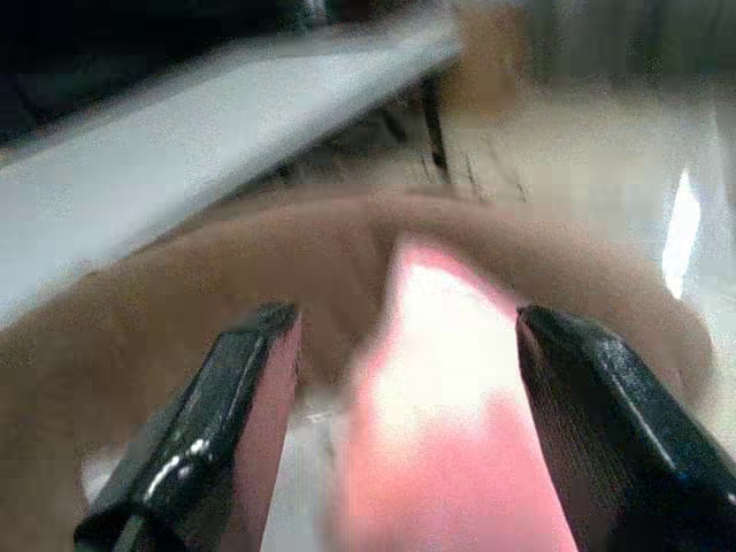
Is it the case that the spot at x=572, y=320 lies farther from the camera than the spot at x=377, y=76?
no

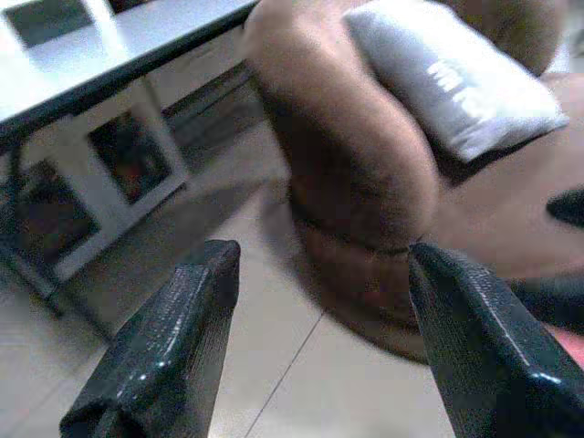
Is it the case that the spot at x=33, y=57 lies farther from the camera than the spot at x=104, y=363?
yes

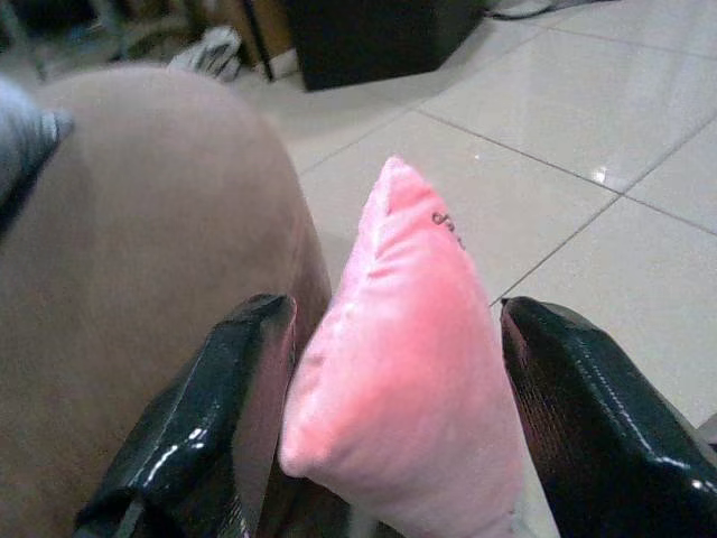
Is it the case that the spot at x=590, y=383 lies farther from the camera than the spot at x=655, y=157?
no

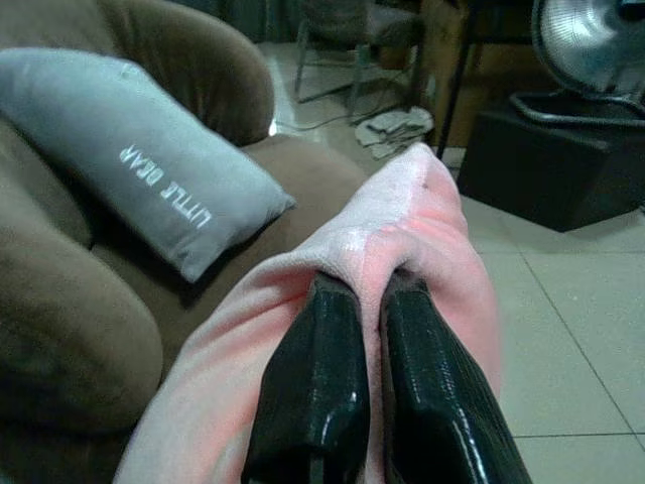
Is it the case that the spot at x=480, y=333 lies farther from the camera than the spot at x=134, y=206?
no

